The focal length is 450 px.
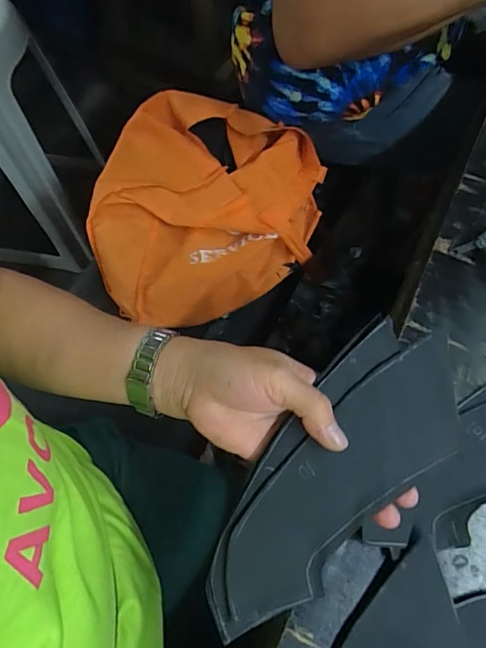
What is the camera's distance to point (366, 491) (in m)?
0.271

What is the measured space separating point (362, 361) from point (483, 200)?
24.5 centimetres

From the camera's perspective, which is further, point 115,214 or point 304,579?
point 115,214

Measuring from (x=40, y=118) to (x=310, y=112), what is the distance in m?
0.955

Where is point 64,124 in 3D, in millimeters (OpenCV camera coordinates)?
(-495, -552, 1234)

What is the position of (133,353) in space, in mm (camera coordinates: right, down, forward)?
(-77, 20, 311)

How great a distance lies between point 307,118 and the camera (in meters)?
0.618

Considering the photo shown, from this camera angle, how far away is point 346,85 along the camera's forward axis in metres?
0.578

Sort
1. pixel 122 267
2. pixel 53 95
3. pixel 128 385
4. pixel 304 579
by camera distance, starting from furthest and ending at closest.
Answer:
pixel 53 95 → pixel 122 267 → pixel 128 385 → pixel 304 579

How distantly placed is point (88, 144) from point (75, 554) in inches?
49.95

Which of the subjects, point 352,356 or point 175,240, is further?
point 175,240

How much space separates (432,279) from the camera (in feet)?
1.261

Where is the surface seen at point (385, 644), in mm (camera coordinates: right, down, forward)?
(89, 198, 276)

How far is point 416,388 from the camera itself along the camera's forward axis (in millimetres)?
280

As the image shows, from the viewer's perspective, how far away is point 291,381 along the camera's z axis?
26.8 cm

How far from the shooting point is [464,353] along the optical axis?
35.7 centimetres

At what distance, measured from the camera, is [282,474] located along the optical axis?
27.6cm

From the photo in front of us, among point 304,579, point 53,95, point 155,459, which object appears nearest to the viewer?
point 304,579

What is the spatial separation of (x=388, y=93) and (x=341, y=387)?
448 mm

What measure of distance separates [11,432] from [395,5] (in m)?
0.462

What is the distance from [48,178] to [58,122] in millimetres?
319

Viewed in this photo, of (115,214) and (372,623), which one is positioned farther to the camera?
(115,214)

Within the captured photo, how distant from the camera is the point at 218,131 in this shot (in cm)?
63.0
